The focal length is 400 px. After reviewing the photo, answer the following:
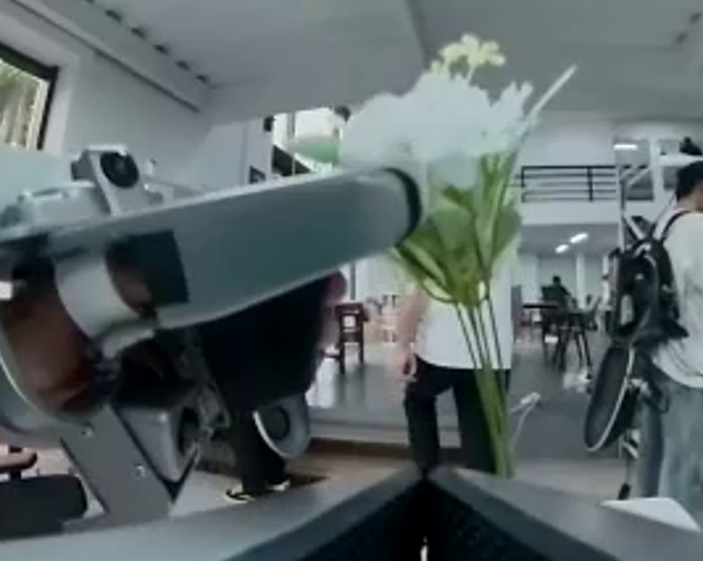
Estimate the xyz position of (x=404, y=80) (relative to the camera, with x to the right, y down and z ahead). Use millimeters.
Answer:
(339, -1435, 2641)

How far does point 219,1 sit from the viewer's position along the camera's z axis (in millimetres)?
2144

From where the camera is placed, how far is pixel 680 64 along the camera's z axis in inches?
77.90

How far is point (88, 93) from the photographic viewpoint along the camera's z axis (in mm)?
2278

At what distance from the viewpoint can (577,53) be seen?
7.387 feet

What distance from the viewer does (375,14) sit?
2232 millimetres

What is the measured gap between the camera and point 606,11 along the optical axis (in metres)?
1.828

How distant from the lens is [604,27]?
1981 mm

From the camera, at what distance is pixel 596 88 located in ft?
7.349

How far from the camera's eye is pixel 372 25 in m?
2.339

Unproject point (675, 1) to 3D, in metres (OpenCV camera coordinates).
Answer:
(1.848, -1.697, 1.560)
